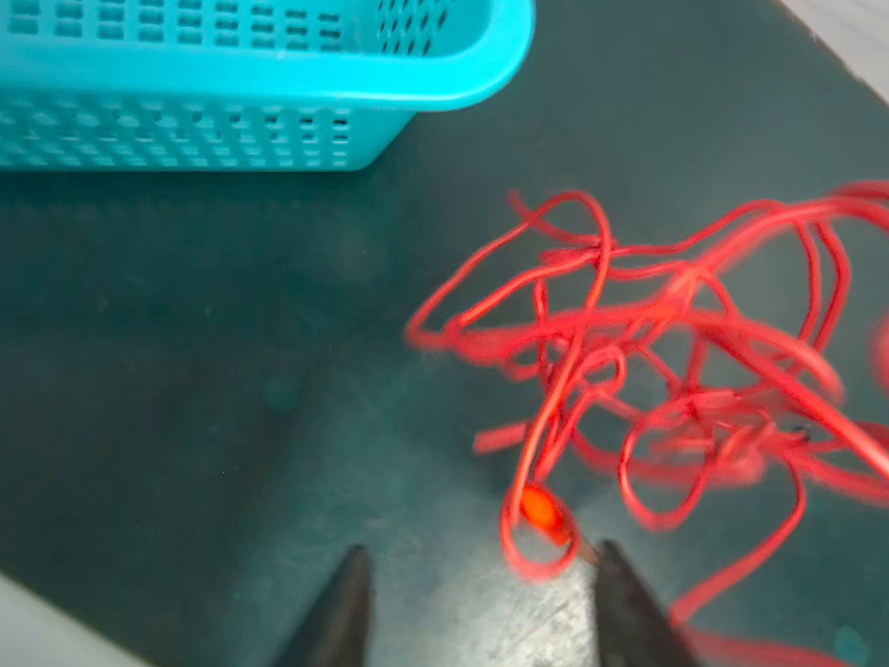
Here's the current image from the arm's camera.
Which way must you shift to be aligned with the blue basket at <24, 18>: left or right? The blue basket at <24, 18>? left.
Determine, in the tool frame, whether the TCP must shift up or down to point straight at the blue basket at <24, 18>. Go up.
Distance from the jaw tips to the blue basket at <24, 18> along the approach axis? It's 171 mm.
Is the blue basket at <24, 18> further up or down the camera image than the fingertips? The blue basket at <24, 18> is further up in the camera image.
